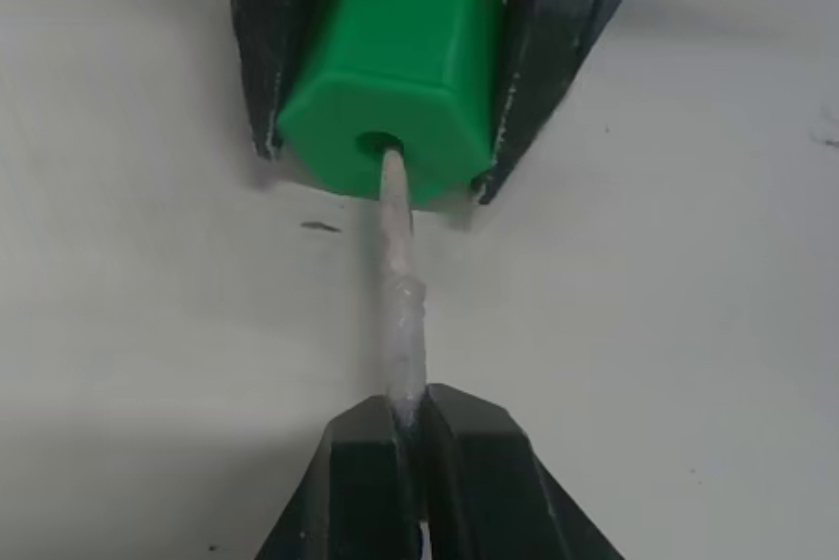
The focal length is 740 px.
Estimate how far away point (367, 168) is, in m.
0.111
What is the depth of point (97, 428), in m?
0.102
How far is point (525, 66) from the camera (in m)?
0.099
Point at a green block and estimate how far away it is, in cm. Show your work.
Position in the image: (400, 66)
Edge pixels: (308, 48), (493, 79)
Apparent size = √((493 − 308)² + (79 − 48)²) = 188 px
Actual size ≈ 2.6 cm
Depth = focal length × actual size ÷ apparent size = 740 × 2.6 ÷ 188 = 10.2 cm
